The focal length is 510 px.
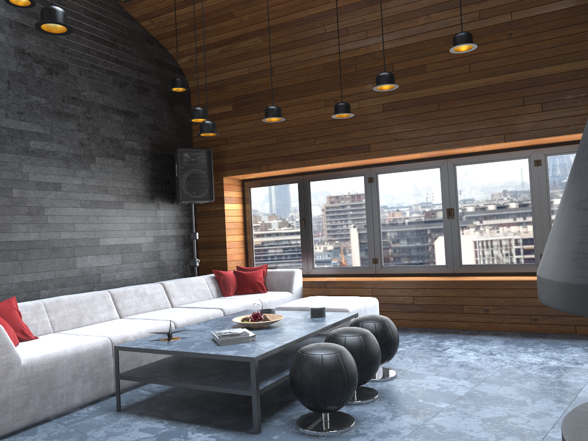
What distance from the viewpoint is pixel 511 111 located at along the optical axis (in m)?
5.25

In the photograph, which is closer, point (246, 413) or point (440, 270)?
point (246, 413)

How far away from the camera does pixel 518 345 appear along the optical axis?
4648 millimetres

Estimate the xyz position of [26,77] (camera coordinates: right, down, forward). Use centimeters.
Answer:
(-266, -141, 505)

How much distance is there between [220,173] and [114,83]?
178 cm

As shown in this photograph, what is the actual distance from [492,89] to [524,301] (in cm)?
222

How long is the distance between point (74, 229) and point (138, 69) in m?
2.24

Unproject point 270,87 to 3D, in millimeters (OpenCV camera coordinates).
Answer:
(-303, -1720, 6641)

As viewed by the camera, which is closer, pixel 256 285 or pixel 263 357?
pixel 263 357

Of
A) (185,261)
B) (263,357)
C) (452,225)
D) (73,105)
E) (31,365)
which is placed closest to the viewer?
(263,357)

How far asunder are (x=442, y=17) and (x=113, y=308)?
178 inches

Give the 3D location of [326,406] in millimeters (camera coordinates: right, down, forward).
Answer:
(180, 1035, 2821)

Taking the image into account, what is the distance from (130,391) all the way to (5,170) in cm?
250

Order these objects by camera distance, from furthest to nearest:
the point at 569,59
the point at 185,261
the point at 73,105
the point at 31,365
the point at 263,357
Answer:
the point at 185,261 → the point at 73,105 → the point at 569,59 → the point at 31,365 → the point at 263,357

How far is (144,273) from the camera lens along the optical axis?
6.29 m

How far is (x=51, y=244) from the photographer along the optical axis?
5.19 meters

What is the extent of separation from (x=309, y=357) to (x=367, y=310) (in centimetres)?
208

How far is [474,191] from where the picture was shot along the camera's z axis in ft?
19.3

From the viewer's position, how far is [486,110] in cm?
537

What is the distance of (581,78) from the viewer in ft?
16.3

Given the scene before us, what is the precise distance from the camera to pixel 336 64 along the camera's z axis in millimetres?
6193

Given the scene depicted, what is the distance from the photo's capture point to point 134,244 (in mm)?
6165
